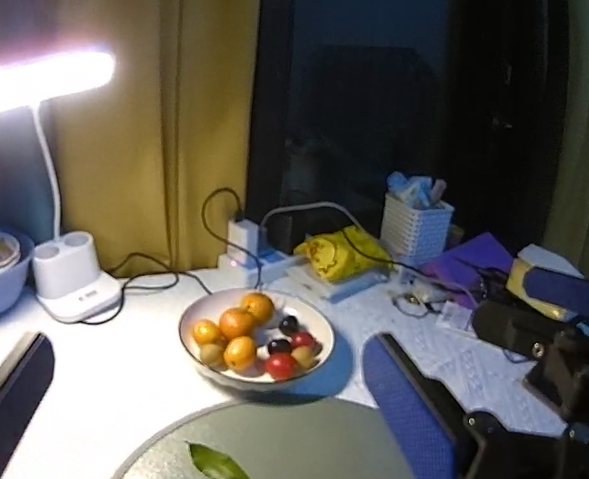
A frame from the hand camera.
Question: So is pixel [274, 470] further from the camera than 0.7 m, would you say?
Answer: nope

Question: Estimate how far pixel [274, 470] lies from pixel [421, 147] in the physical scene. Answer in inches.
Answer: About 33.8 in apart.

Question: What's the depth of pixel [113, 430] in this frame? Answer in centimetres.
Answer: It's roughly 29.6 cm from the lens.

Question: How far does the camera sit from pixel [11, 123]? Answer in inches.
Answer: 14.9 in from the camera.

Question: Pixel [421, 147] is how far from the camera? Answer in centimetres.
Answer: Depth: 96.0 cm.

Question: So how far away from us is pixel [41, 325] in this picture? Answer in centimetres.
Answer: It's 39.9 cm away.

